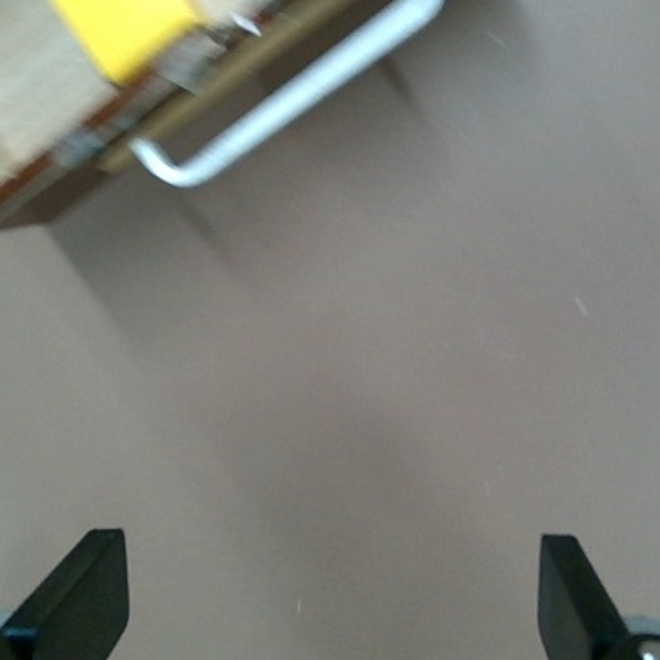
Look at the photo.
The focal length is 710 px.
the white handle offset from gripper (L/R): 1.7 cm right
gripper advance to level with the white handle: 18.7 cm
